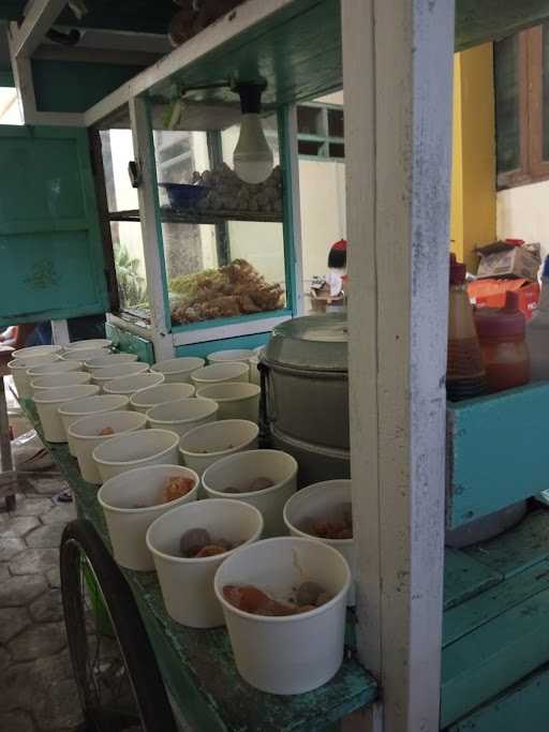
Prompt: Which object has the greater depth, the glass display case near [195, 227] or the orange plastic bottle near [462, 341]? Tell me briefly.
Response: Farther: the glass display case

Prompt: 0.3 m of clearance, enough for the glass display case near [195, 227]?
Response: no

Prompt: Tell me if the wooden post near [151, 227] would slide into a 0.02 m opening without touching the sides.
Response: no

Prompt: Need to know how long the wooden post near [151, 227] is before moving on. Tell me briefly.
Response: close to 0.66 m

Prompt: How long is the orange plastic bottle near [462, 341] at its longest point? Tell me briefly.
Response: About 0.19 m.

